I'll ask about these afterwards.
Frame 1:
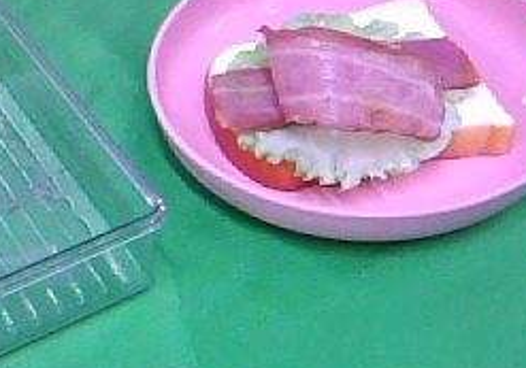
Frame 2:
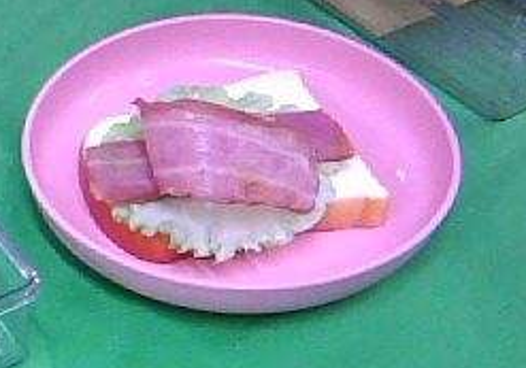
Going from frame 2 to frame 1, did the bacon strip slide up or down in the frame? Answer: up
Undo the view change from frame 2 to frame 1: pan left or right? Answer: right
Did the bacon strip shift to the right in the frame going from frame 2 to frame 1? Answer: yes
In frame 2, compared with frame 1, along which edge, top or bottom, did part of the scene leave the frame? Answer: bottom
